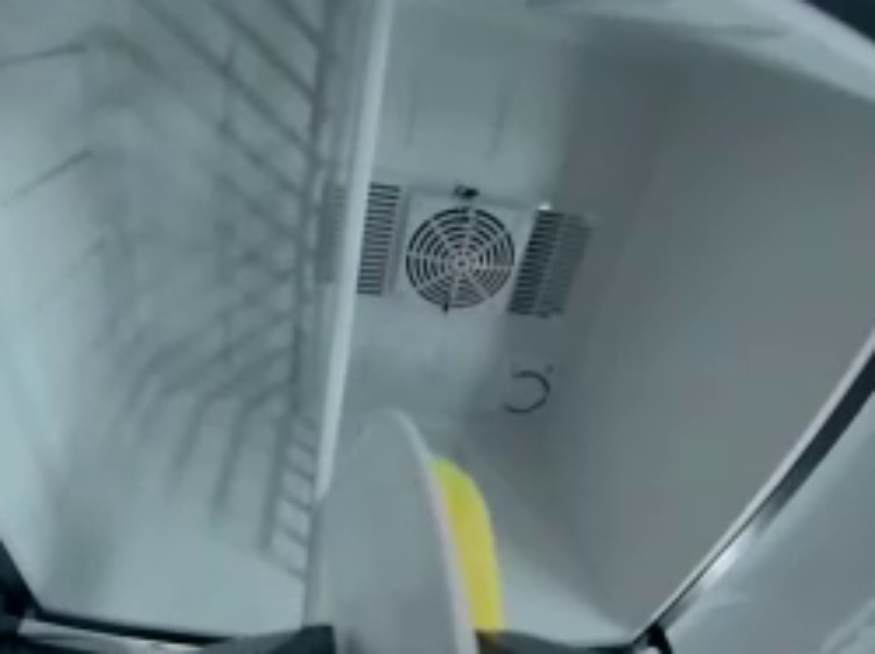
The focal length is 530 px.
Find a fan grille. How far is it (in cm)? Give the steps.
Pixel: (456, 253)
Edge pixels: (407, 258), (512, 258)
Span in the image = 512 - 407 = 105 px
Actual span ≈ 7.4 cm
Distance = focal length · actual span / span in the image = 530 · 7.4 / 105 = 37.4 cm
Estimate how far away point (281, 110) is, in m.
0.298
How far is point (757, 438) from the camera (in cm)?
23.8
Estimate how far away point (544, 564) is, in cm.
35.9
